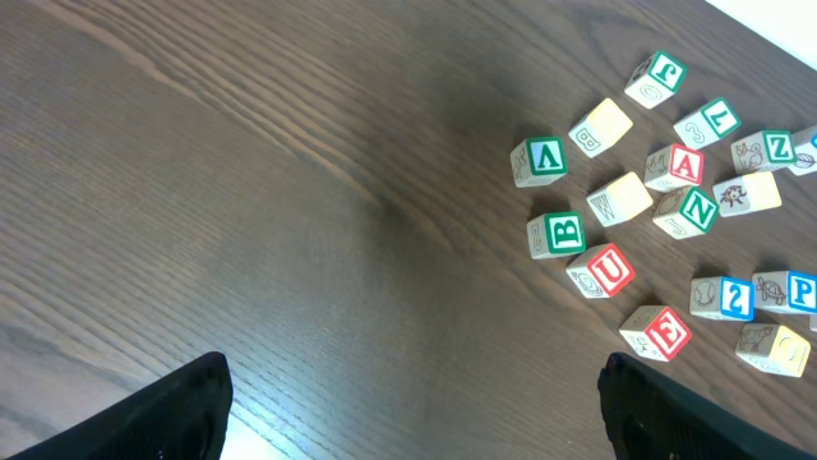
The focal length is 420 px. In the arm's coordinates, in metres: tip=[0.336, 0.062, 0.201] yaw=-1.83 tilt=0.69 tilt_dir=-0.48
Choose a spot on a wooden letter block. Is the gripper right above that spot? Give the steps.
Wooden letter block: pixel (772, 349)
Spot straight below the gripper: (357, 337)
Offset right in the image ≈ 0.315 m
Offset up in the image ≈ -0.007 m
Image right, in the arm's axes = (cos(yaw), sin(yaw)) = (cos(-1.83), sin(-1.83)) = (-0.256, -0.967)
Image up, in the arm's axes = (-sin(yaw), cos(yaw)) = (0.967, -0.256)
Move = offset right × image right + offset up × image up = 0.315 × (-0.256, -0.967) + (-0.007) × (0.967, -0.256) = (-0.087, -0.303) m
New position = tip + move = (0.336, 0.062) + (-0.087, -0.303) = (0.249, -0.241) m
Length of the move = √((-0.087)² + (-0.303)²) = 0.315 m
Lined up (within 0.02 m)? 0.315 ≥ 0.02, so no
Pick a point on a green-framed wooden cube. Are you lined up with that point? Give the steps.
Green-framed wooden cube: pixel (557, 228)
Spot straight below the gripper: (357, 337)
Offset right in the image ≈ 0.141 m
Offset up in the image ≈ 0.080 m
Image right, in the arm's axes = (cos(yaw), sin(yaw)) = (cos(-1.83), sin(-1.83)) = (-0.256, -0.967)
Image up, in the arm's axes = (-sin(yaw), cos(yaw)) = (0.967, -0.256)
Move = offset right × image right + offset up × image up = 0.141 × (-0.256, -0.967) + 0.080 × (0.967, -0.256) = (0.041, -0.157) m
New position = tip + move = (0.336, 0.062) + (0.041, -0.157) = (0.377, -0.095) m
Length of the move = √(0.041² + (-0.157)²) = 0.162 m
Lined up (within 0.02 m)? 0.162 ≥ 0.02, so no
